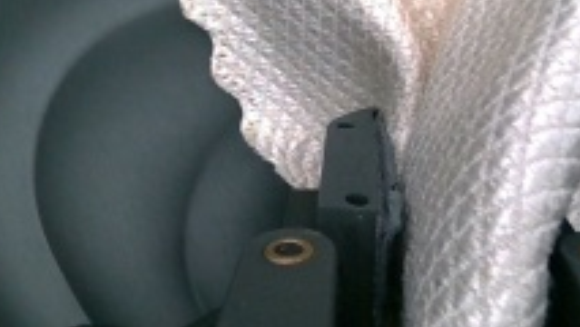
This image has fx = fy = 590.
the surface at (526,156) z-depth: 75 millimetres
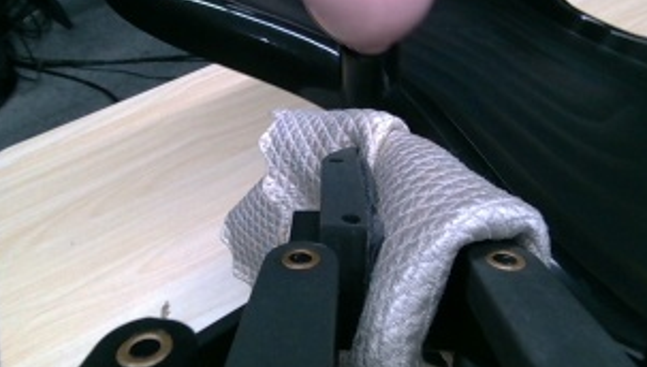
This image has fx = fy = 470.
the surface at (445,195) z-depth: 84 millimetres
